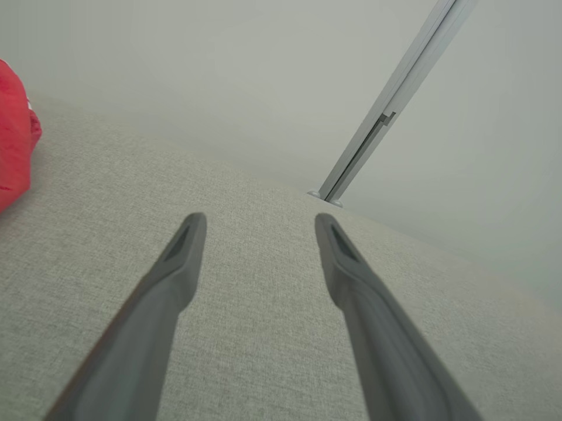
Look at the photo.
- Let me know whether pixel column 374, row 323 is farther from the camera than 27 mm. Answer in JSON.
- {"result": true}
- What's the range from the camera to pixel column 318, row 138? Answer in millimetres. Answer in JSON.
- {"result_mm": 699}
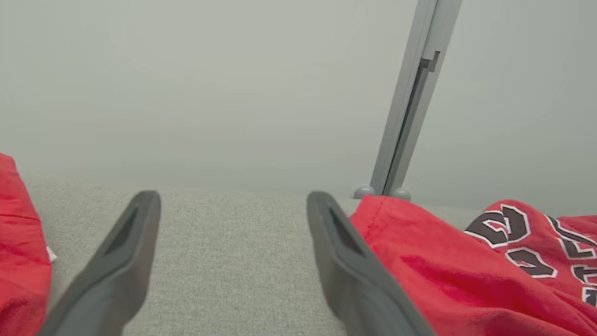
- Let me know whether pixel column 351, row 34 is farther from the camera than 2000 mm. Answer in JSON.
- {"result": false}
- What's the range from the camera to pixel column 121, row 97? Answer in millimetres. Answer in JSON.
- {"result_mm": 661}
